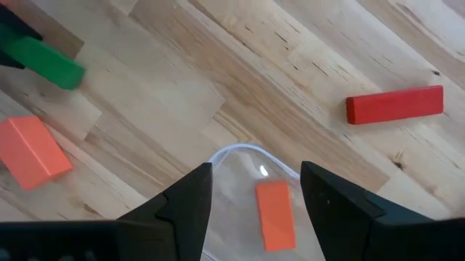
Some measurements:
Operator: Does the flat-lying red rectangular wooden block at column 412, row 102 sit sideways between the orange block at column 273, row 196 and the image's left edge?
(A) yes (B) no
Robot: (B) no
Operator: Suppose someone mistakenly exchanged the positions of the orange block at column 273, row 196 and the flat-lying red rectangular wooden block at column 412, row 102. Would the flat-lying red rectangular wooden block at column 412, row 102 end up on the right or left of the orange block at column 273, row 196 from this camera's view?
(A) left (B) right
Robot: (A) left
